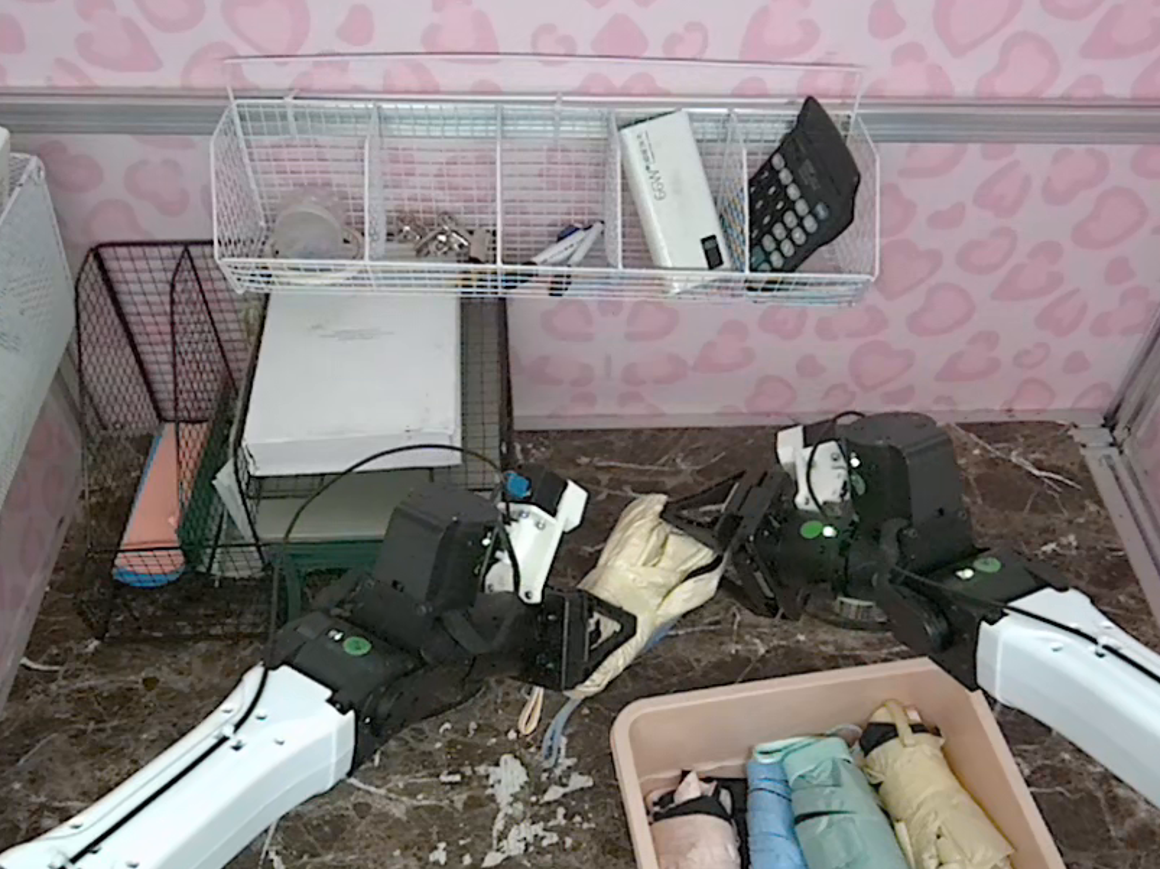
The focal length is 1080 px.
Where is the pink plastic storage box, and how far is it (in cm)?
(812, 820), 82.1 cm
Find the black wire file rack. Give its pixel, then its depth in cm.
(200, 504), 107.6 cm
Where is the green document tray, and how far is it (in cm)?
(350, 514), 62.6 cm
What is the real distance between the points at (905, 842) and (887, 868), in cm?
3.9
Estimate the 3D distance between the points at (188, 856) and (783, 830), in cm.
50.3
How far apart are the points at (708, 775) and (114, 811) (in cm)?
54.5
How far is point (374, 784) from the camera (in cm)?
95.6
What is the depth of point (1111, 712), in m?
0.539
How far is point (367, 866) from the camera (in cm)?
90.7
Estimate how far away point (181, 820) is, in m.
0.490
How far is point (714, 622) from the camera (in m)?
1.061
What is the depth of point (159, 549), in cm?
103.3
